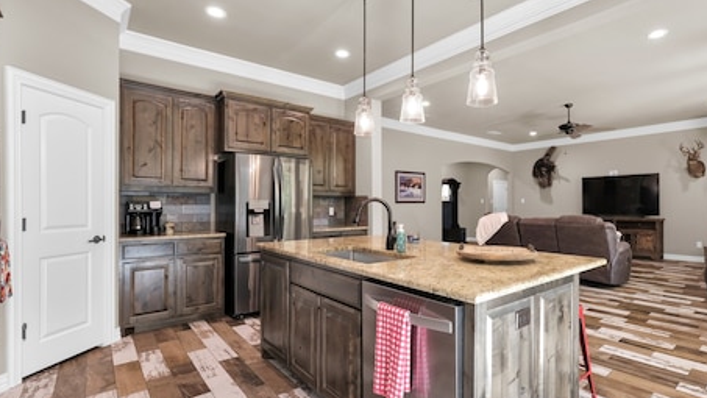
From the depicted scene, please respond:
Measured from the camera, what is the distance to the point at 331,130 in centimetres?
527

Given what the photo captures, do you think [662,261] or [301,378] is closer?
[301,378]

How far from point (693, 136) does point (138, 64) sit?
9.25 m

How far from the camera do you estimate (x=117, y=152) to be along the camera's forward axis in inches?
142

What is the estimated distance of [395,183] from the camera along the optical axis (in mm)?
7806

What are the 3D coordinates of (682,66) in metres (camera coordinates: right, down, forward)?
(4.02, -1.62, 4.06)

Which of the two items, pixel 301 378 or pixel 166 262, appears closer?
pixel 301 378

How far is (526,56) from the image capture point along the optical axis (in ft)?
13.3

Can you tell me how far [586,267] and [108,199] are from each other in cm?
360

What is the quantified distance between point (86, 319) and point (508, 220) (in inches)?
199

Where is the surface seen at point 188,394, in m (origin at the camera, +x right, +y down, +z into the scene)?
(-1.02, 1.24, 2.51)

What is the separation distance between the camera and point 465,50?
3.55m

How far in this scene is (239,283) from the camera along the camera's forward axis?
13.5 ft

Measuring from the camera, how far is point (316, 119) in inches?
201

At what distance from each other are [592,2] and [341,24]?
2.16 m

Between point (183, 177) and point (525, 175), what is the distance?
8415 mm

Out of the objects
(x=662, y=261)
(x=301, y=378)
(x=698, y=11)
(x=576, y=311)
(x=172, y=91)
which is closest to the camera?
(x=576, y=311)

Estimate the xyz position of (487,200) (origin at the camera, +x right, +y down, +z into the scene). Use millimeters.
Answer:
(4022, 49, 10544)

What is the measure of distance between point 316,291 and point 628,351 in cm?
256

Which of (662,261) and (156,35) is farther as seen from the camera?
(662,261)

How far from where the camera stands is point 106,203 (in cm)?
340

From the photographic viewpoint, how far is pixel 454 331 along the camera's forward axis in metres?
1.34

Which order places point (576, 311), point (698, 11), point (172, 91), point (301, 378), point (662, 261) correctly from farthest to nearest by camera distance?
point (662, 261) → point (172, 91) → point (698, 11) → point (301, 378) → point (576, 311)
